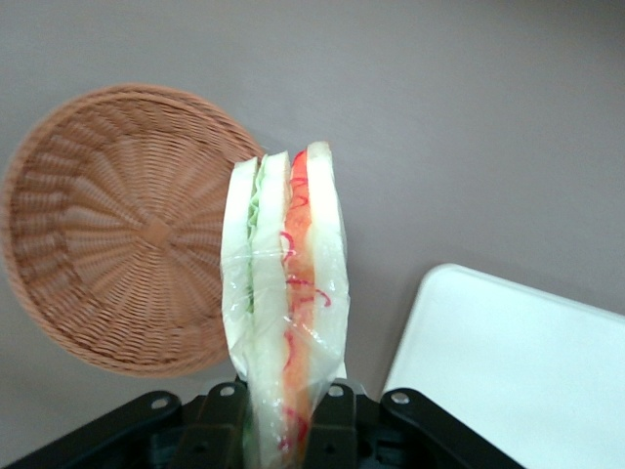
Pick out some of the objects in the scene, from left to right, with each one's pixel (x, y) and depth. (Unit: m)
- brown wicker basket: [114, 203], 0.413 m
- white cutting board: [539, 375], 0.448 m

